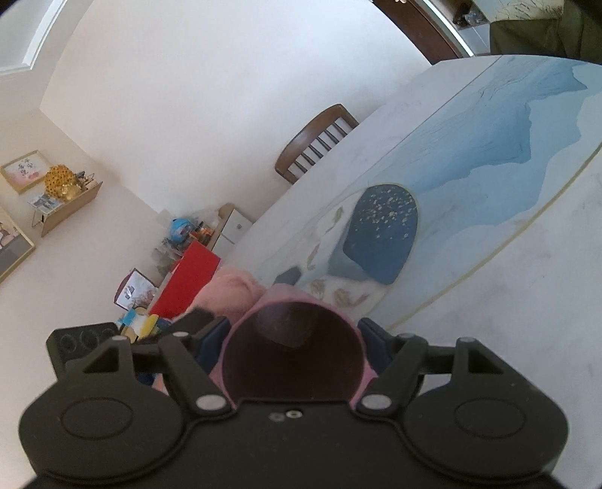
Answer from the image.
Tell me which of the spot at (409, 421) and the spot at (213, 159) sits nearer to the lens. Tell me briefly. the spot at (409, 421)
Tell me which of the spot at (102, 244) and the spot at (137, 193) sits nearer to the lens. Tell me briefly. the spot at (102, 244)
Tell me which of the spot at (241, 223) and the spot at (361, 143) sits nearer to the lens. Tell me briefly. the spot at (361, 143)
